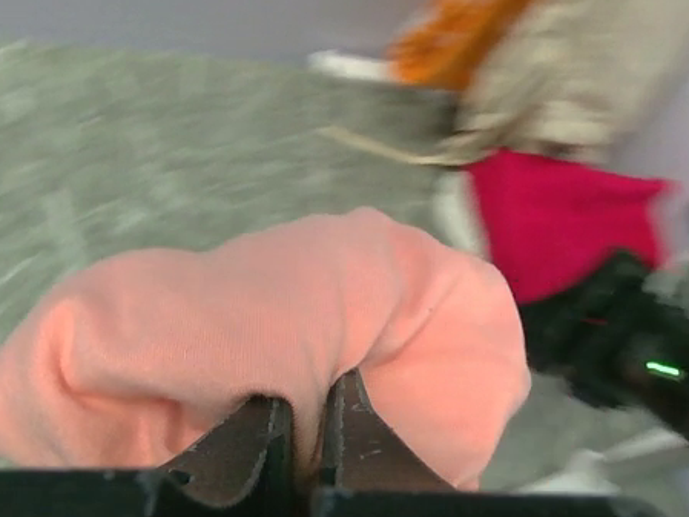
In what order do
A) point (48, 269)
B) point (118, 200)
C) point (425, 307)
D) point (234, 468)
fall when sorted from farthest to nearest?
point (118, 200), point (48, 269), point (425, 307), point (234, 468)

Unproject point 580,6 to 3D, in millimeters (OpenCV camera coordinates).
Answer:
(207, -220, 538)

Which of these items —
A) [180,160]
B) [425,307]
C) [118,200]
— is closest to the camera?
[425,307]

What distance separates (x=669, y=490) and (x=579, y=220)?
1.174ft

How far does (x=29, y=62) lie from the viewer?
0.588m

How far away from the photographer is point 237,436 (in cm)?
9.1

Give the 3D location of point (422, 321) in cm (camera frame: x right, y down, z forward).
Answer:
(1.9, 1.6, 14.8)

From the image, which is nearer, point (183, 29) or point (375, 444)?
point (375, 444)

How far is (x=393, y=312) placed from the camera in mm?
141

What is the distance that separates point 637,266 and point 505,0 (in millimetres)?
315

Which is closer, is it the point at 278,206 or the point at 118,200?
the point at 118,200

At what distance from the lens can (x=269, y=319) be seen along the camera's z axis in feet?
0.409

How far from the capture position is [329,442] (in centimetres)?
9.1

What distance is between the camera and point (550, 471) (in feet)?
2.137

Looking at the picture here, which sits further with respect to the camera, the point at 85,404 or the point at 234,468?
the point at 85,404

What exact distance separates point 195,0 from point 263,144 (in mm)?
156

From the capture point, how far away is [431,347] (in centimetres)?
15.0

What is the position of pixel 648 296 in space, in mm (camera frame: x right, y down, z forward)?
(187, 24, 367)

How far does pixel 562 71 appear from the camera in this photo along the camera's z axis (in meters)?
0.572

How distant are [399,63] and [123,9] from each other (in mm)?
282

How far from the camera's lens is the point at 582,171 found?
689 mm

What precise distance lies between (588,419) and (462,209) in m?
0.295

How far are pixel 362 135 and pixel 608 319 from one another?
433mm
